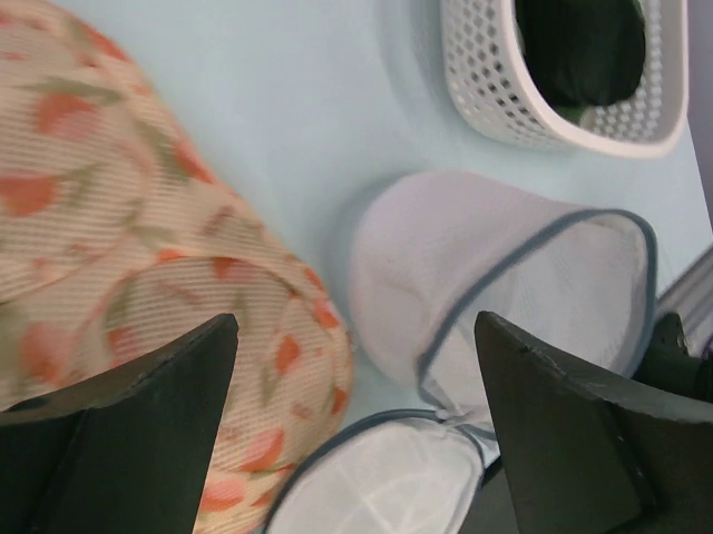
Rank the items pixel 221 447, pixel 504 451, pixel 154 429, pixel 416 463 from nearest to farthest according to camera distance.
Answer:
pixel 154 429, pixel 504 451, pixel 221 447, pixel 416 463

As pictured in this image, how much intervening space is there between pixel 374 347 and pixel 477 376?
0.066 metres

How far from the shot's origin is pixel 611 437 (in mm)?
71

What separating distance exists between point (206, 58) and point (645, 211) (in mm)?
505

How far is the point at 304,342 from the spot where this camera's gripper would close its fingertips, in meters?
0.107

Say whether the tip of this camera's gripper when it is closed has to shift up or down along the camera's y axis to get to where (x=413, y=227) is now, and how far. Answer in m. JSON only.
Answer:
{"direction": "up", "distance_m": 0.043}

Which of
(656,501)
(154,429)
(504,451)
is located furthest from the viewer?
(504,451)

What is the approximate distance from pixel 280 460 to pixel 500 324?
16.0 centimetres

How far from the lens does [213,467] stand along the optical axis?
0.202 metres

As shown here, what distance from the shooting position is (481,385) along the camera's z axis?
0.245m

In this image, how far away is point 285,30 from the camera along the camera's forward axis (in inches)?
11.12

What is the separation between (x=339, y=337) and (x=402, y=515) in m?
0.115

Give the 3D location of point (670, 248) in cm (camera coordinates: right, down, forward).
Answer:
(39.1, -2.8, 54.4)

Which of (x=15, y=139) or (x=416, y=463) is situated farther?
(x=416, y=463)

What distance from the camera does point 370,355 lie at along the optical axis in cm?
28.8

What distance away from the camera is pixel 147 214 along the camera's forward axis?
0.208m

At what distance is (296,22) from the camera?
0.286m

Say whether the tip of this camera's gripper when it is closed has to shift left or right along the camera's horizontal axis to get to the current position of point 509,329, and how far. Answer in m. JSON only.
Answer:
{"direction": "right", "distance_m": 0.045}

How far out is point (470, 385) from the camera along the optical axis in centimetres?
24.2

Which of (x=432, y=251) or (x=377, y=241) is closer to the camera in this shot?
(x=432, y=251)

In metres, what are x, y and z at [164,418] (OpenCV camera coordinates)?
(-0.043, 0.032, 0.094)

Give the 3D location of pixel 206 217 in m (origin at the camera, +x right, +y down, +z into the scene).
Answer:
(-0.080, -0.027, 0.225)

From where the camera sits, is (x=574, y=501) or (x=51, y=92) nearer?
(x=574, y=501)

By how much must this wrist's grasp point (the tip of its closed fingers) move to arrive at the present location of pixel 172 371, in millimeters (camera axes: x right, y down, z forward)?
(-41, 5, -51)

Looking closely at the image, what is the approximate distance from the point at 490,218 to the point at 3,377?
9.15 inches

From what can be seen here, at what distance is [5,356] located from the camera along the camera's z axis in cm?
16.6

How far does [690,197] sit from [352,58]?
0.521 meters
